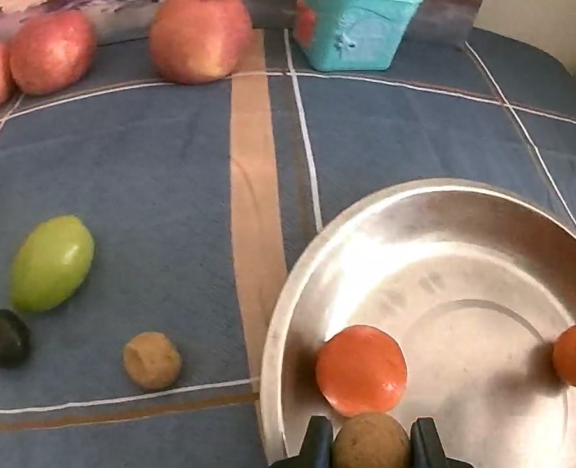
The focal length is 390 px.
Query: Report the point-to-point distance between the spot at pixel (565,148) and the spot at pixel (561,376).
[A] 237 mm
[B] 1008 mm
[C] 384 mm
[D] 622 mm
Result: A
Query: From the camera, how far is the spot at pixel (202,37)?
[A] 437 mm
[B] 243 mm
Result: B
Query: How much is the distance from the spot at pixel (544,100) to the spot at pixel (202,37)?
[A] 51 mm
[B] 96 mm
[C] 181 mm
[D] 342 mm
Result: D
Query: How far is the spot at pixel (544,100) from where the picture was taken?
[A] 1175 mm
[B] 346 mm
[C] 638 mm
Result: B
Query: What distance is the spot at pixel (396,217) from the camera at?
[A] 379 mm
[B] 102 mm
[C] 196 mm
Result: C
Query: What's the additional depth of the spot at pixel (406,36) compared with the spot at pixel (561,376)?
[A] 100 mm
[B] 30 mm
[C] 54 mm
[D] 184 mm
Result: D
